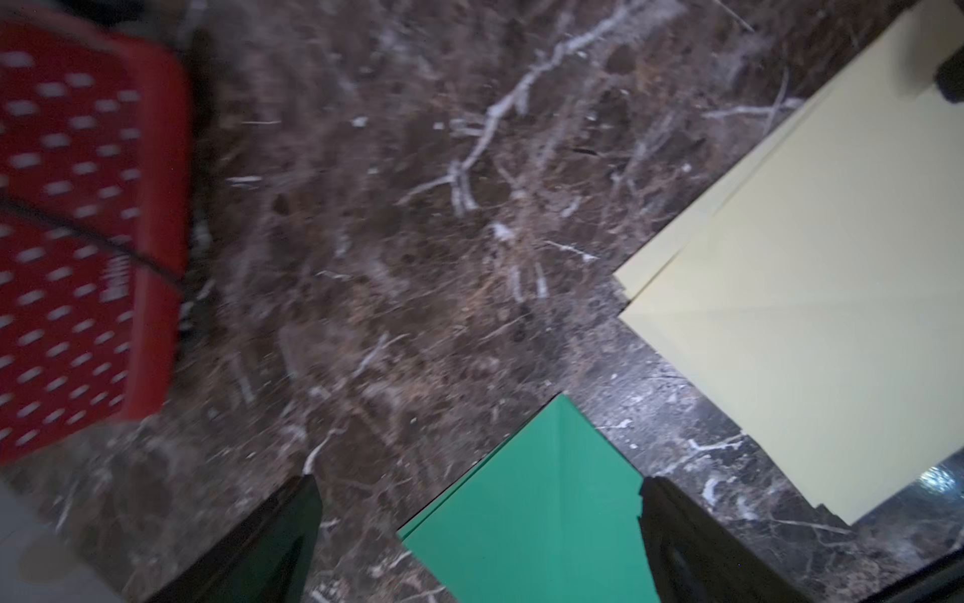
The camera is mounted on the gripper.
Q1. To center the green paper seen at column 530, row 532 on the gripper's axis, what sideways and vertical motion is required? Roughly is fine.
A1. Right by 4 cm, down by 18 cm

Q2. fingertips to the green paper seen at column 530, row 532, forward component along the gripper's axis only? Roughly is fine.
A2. 10 cm

